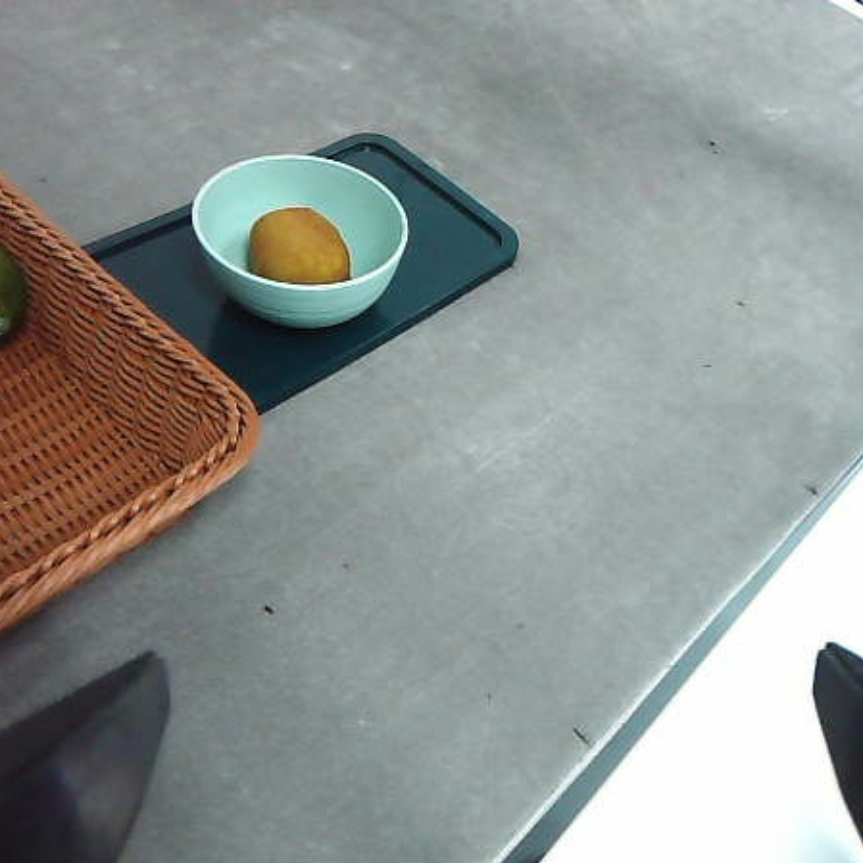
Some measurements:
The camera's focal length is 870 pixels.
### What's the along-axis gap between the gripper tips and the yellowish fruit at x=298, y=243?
0.408 m ahead.

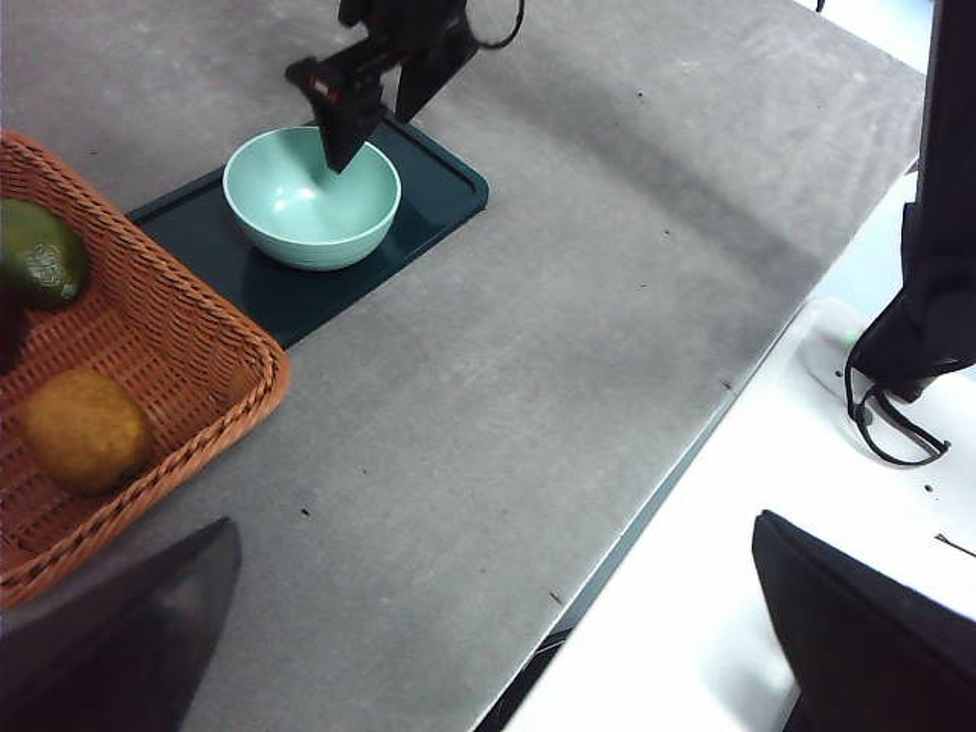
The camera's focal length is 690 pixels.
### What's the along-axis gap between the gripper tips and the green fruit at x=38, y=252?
0.308 m ahead.

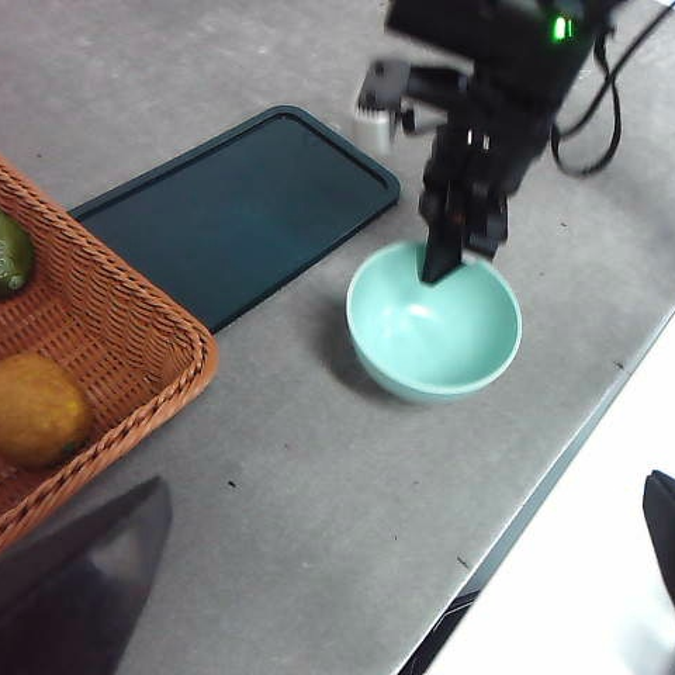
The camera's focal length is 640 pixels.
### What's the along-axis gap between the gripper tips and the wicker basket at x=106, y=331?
0.312 m ahead.

